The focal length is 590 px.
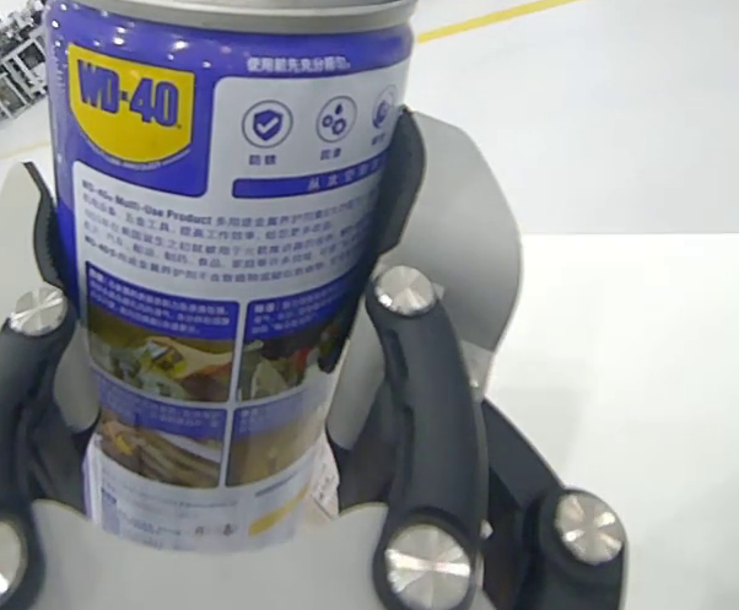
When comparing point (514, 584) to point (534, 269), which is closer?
point (514, 584)

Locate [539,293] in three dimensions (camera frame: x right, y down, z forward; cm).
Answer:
(15.1, -1.2, 58.6)

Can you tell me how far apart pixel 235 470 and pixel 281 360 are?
27mm

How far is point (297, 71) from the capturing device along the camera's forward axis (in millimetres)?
74

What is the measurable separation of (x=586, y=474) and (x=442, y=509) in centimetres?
43.6

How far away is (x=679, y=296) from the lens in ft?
1.724

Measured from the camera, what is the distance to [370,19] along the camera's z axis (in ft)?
0.253

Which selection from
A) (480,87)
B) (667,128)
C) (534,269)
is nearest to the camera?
(534,269)

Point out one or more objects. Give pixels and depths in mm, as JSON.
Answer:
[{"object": "spray can", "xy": [203, 80], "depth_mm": 71}]

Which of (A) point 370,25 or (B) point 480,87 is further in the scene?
(B) point 480,87

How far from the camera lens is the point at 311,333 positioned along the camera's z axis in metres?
0.105

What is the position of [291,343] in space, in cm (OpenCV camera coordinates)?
(-1.4, 0.7, 10.4)

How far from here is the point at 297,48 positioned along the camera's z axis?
7.3 cm

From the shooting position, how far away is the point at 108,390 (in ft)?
0.344

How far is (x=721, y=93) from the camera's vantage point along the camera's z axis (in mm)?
1601

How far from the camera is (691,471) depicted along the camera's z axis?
0.447 m

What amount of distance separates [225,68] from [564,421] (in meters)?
0.478

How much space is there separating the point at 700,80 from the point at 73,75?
1.930 metres
